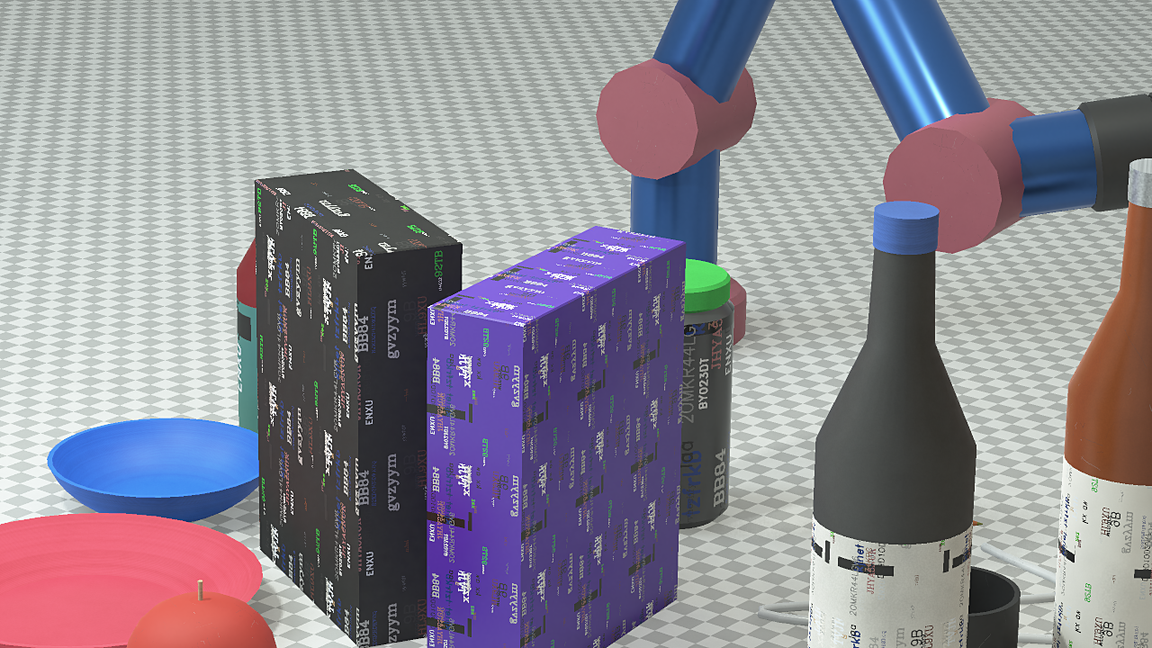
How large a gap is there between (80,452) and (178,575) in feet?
0.567

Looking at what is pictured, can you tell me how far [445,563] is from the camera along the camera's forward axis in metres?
1.812

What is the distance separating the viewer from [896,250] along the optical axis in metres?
1.613

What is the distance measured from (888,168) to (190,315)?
570 mm

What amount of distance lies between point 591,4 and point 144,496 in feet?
4.678

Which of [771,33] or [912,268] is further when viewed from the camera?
[771,33]

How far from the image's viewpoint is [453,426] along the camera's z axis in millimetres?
1786

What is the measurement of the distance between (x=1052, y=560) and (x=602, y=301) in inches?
14.21

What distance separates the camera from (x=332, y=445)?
1.882 metres

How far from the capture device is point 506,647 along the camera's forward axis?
1806 mm

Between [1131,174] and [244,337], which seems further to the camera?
[244,337]

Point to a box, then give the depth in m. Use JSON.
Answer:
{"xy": [556, 446], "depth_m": 1.799}

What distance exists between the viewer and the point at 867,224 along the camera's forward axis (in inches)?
104.66

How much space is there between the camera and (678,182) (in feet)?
7.658

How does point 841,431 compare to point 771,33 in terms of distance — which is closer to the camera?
point 841,431

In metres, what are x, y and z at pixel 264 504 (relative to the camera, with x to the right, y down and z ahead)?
(-0.177, 0.103, 1.998)

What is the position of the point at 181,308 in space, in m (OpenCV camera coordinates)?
(-0.274, -0.011, 2.439)

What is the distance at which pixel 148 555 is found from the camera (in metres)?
1.974
